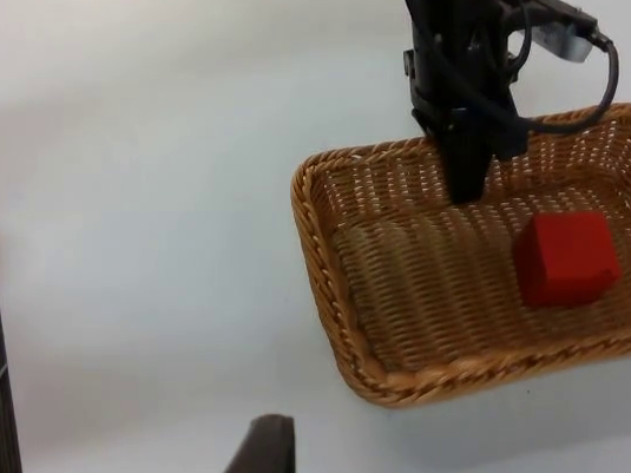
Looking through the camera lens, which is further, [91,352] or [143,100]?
[143,100]

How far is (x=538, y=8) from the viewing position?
17.76 inches

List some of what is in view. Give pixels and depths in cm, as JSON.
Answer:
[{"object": "basket", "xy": [321, 261], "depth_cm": 47.0}, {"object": "cube", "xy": [565, 258], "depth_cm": 47.9}]

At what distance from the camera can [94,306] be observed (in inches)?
19.89

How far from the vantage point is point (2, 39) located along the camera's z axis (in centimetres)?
62.4

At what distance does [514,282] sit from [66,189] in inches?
13.54

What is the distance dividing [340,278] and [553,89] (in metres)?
0.298

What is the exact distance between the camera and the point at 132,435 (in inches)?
18.15

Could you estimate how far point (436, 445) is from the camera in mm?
476

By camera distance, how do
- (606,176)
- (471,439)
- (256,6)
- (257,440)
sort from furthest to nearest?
(256,6) > (606,176) > (471,439) > (257,440)

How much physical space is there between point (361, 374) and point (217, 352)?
0.113 metres

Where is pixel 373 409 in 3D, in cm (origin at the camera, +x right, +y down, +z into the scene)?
(3.9, 11.8, 48.4)

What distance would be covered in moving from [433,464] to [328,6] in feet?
1.389

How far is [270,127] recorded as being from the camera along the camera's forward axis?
0.600 meters

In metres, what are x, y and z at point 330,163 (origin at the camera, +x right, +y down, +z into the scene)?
(0.011, -0.051, 0.507)

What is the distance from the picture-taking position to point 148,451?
0.457m

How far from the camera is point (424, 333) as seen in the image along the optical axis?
0.502 m

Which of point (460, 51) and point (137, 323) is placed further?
point (137, 323)
